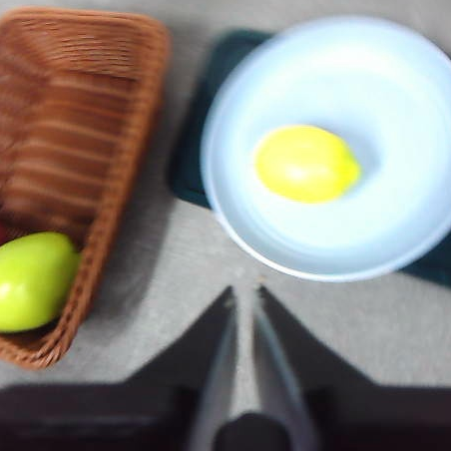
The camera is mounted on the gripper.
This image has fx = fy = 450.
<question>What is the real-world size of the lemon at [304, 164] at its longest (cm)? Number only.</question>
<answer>7.6</answer>
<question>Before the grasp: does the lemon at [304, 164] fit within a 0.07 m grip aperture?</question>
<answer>Yes</answer>
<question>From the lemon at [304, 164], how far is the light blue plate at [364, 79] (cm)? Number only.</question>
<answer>10.4</answer>
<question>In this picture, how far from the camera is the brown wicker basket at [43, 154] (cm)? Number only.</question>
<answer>43.9</answer>
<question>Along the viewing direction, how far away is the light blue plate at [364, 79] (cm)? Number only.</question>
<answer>35.9</answer>
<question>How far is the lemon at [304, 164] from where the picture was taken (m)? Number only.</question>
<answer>0.308</answer>
